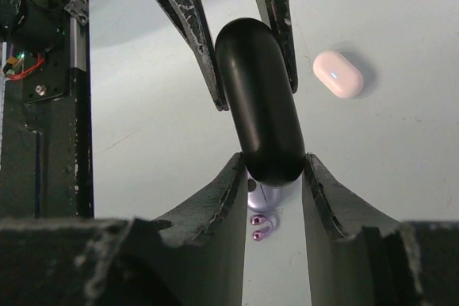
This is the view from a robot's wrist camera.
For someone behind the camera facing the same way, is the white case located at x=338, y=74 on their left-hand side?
no
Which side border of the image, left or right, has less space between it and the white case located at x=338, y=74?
right
